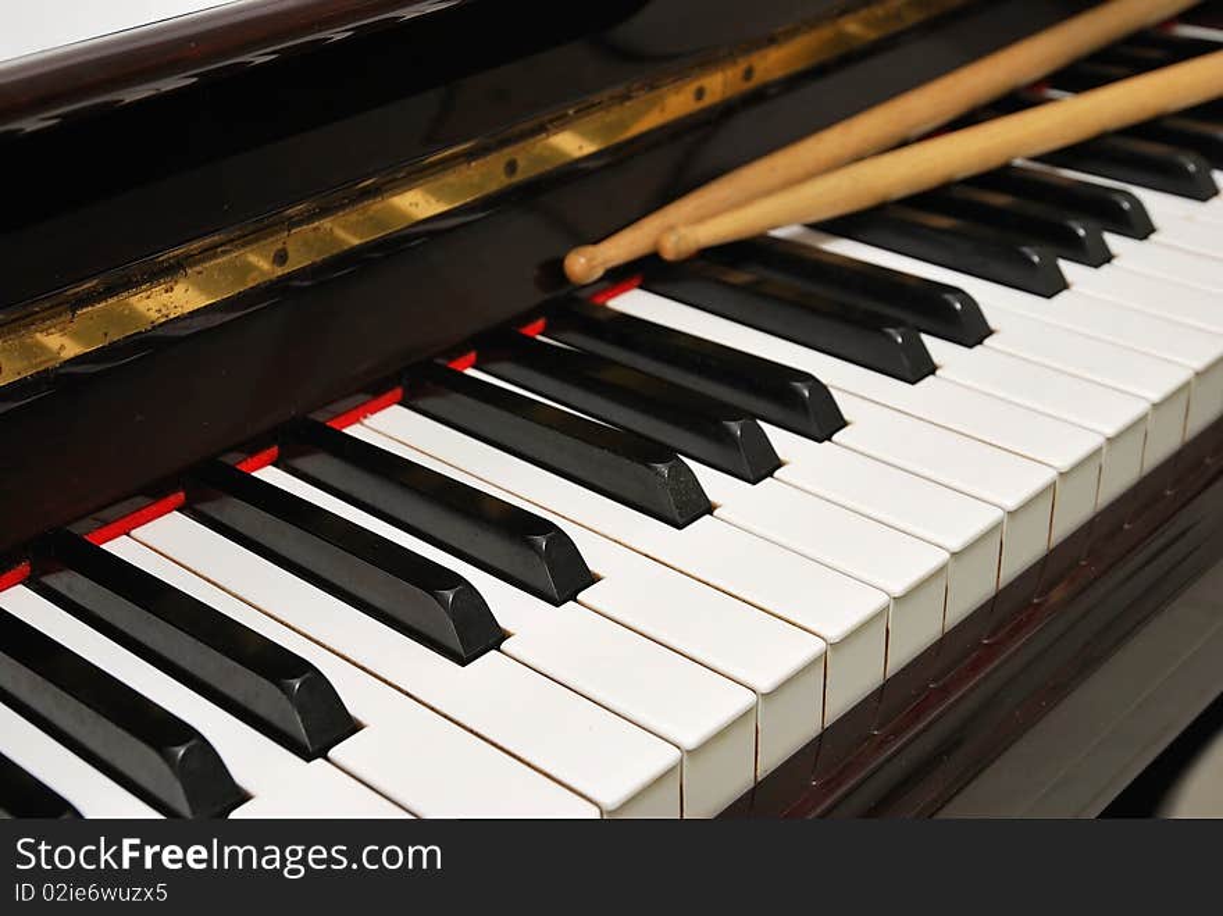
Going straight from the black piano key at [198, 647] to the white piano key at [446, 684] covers 2.0 inches.
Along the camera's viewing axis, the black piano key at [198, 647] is 21.4 inches out.
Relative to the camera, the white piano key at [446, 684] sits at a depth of 21.3 inches.
